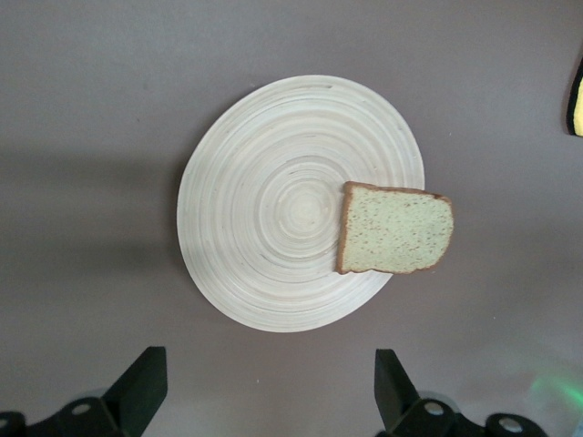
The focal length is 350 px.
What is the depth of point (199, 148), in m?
0.326
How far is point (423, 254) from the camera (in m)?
0.450
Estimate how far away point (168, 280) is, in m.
0.400
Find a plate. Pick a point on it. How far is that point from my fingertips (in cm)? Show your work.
Where the fingertips would meet: pixel (272, 355), depth ≈ 16.4 cm
Plate: pixel (274, 201), depth ≈ 40.6 cm
Forward = object depth − fingertip depth = 40.6 − 16.4 = 24.2 cm
Right of the fingertips ≈ -1.2 cm
Down from the fingertips ≈ -8.6 cm
Distance = √(forward² + right² + down²) = √(24.2² + (-1.2)² + (-8.6)²) = 25.7 cm
